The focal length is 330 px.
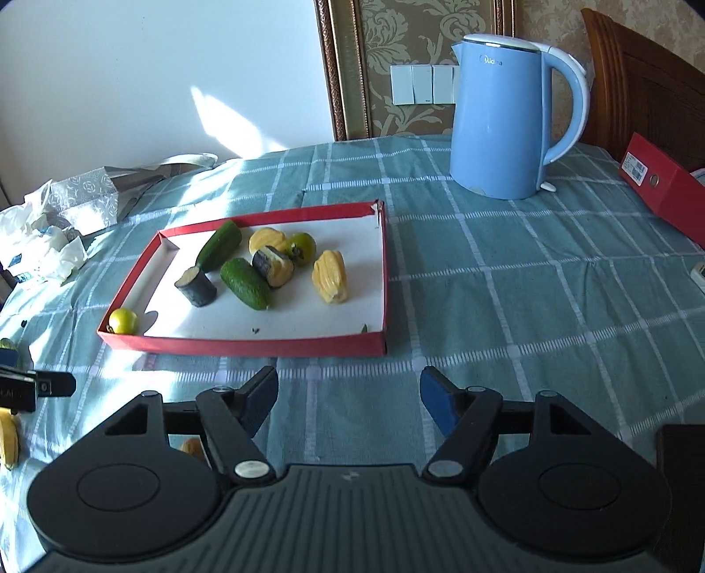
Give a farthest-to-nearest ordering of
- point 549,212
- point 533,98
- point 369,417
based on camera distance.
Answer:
point 549,212
point 533,98
point 369,417

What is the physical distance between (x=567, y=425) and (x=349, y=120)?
69.2cm

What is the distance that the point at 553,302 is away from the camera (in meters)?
0.295

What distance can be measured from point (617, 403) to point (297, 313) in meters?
0.322

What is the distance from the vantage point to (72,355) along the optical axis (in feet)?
1.027

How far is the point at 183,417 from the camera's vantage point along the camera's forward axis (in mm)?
81

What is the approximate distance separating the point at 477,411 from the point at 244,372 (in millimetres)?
246

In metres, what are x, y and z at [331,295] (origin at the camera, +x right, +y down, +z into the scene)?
(-0.017, 0.001, 0.308)

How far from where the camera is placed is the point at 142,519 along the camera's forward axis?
0.120 ft

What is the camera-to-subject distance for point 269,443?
236 millimetres

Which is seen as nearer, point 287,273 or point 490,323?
point 490,323

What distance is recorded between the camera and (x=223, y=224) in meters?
0.389

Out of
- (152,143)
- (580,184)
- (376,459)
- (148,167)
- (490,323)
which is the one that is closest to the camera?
(376,459)

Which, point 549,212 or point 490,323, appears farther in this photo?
point 549,212

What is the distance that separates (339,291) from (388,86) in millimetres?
518

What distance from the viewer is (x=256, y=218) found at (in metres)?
0.402

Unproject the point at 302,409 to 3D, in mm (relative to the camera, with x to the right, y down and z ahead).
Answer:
(-38, 94, 255)

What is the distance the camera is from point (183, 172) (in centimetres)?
66.1

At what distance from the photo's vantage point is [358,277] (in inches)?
13.49

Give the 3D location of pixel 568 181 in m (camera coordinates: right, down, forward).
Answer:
(0.378, -0.194, 0.455)

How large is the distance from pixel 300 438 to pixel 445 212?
0.330 meters

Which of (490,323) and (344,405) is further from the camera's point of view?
(490,323)

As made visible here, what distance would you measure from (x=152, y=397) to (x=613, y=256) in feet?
1.568
